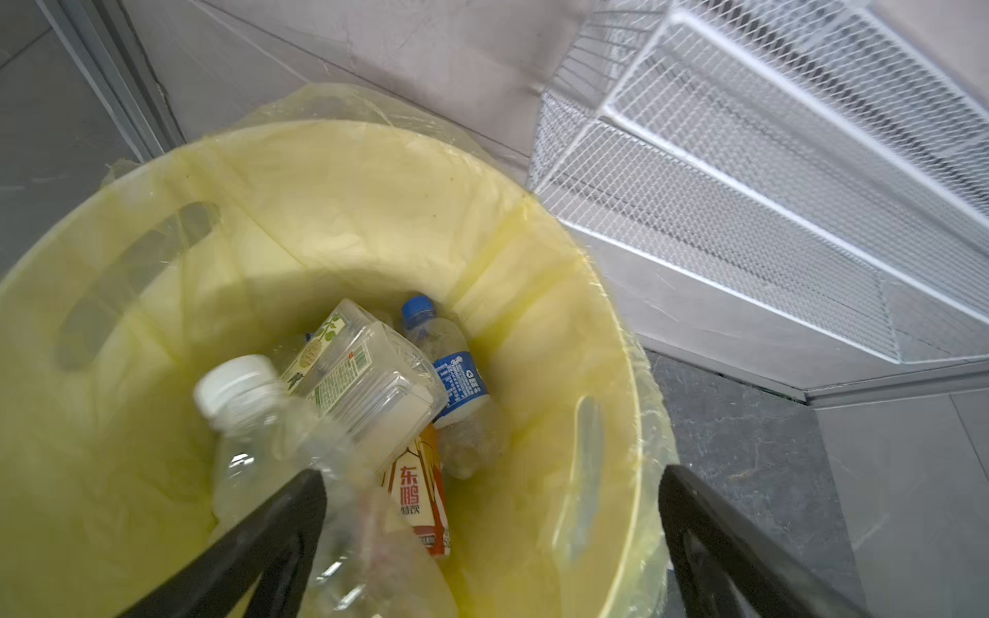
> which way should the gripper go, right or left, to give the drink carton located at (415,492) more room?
right
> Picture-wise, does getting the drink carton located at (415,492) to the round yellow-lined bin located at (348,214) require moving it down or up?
up
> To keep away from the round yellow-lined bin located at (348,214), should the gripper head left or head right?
right
